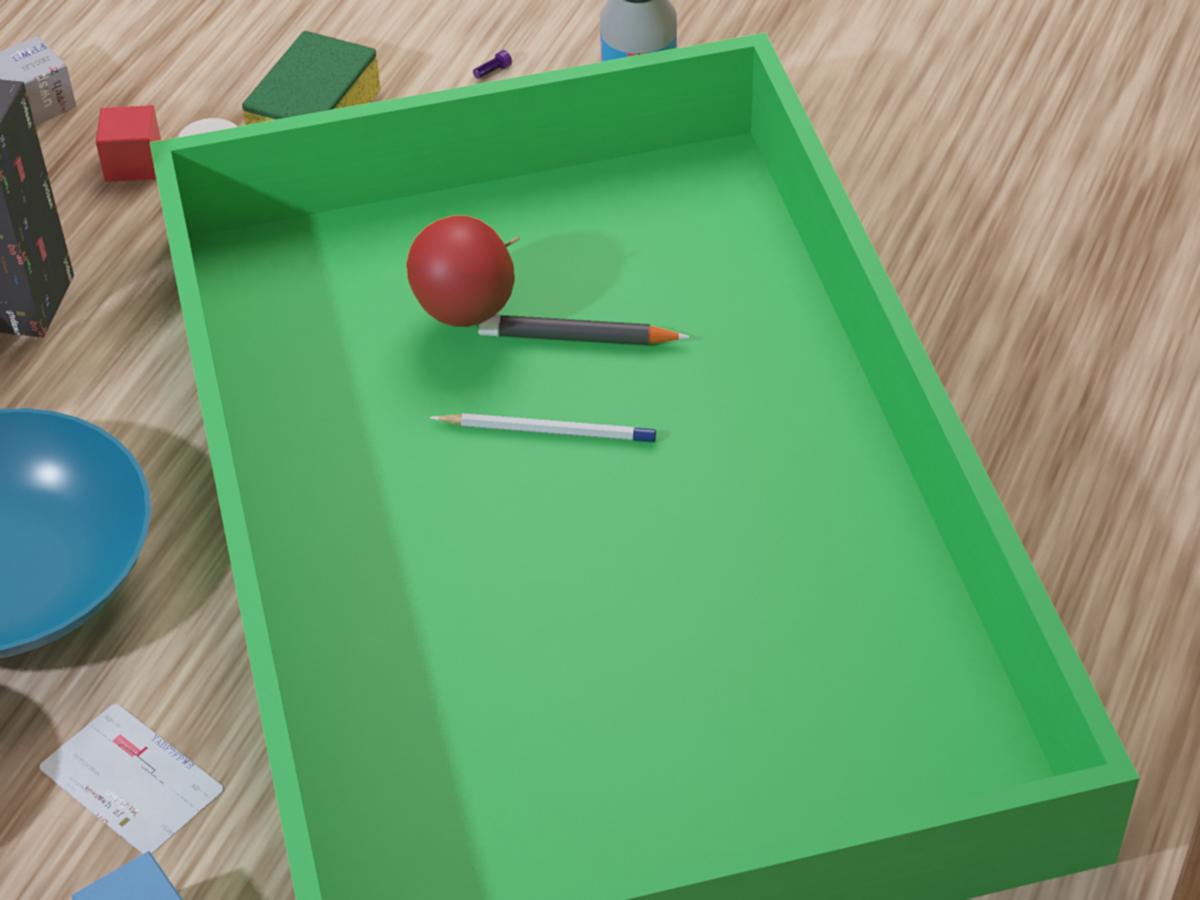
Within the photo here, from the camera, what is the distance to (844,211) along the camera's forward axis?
1369 mm

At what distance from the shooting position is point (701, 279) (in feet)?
4.715

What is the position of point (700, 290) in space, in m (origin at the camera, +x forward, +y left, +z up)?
(1.430, -0.063, 0.099)

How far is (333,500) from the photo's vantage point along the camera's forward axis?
4.329 ft

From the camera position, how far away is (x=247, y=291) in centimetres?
143.9

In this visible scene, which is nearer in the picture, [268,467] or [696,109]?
[268,467]

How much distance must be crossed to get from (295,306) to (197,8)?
0.327 m

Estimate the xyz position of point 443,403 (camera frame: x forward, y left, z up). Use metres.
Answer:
(1.370, 0.093, 0.028)

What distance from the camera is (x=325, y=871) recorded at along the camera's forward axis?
1.152m

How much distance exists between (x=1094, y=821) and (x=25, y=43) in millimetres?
896

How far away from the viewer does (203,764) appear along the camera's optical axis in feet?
3.942

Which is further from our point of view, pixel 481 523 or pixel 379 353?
pixel 379 353

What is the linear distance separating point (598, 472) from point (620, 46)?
318 millimetres

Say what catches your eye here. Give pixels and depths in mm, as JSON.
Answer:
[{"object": "pencil", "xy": [551, 427], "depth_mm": 1345}, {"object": "bolt", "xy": [493, 64], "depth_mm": 1578}]

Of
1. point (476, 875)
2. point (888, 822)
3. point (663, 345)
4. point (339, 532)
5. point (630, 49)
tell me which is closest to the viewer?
point (888, 822)

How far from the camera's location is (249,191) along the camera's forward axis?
1460mm

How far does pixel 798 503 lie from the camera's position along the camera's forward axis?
1310mm

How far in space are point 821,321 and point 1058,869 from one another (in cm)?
40.5
